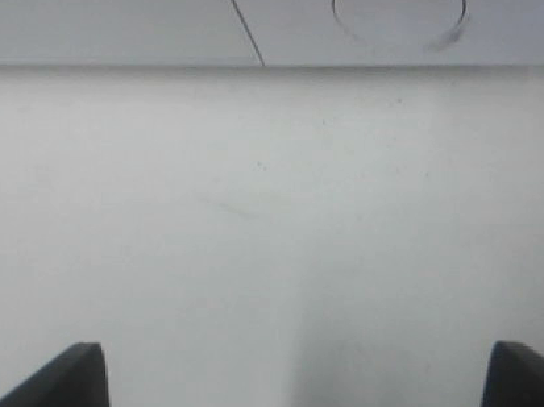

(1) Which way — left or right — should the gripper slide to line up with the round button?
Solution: Right
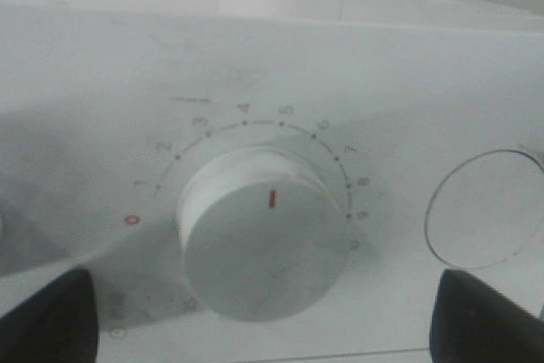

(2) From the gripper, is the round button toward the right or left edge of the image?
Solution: Right
